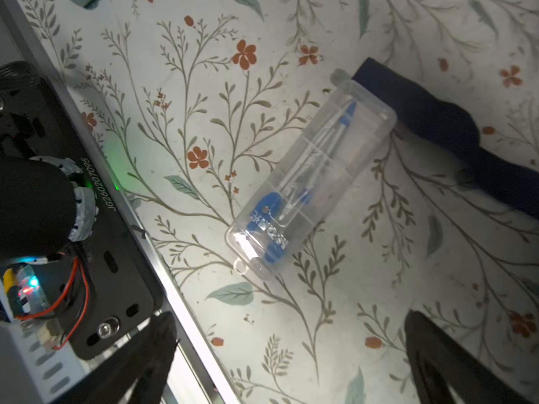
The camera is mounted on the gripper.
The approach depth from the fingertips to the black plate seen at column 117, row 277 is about 6 cm.
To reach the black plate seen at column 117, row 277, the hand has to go left.
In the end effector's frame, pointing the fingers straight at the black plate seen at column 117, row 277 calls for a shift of 12 cm to the left and 4 cm down.
